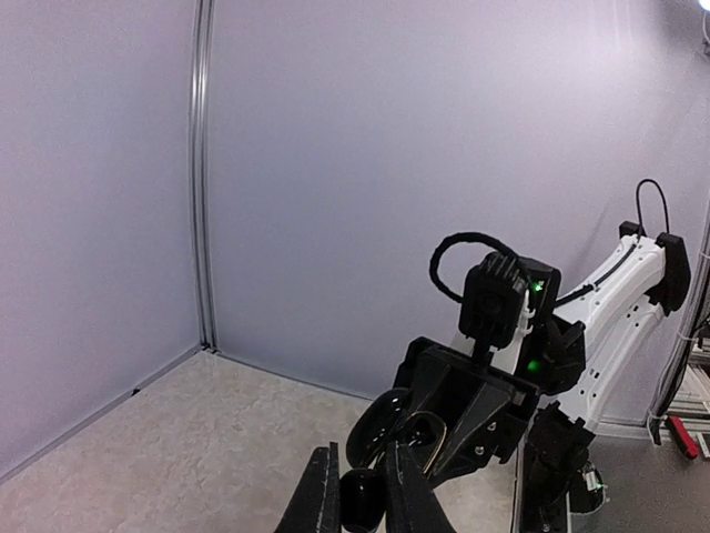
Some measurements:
Q: how far apart the black earbud at (362,502) and the point at (566,331)
Answer in millimetres. Tell me briefly.
A: 346 millimetres
Q: distance camera the black earbud at (362,502)
Answer in millimetres. Tell me briefly.
A: The black earbud at (362,502) sits about 67 millimetres away.
Q: Estimate depth: the point at (419,450). Answer in millimetres. Tell me briefly.
A: Estimated at 176 millimetres.
Q: Is the camera more than 200 millimetres away from the point at (648,130)?
A: Yes.
Q: Compared with the point at (109,171), is the point at (128,327) closer to the camera?
A: No.
Q: Depth estimate for the point at (566,331), please. Answer in millimetres. Tell me briefly.
A: The camera is 345 millimetres from the point at (566,331).
Q: The point at (389,481) closer than 30 millimetres to the lens?
A: No.
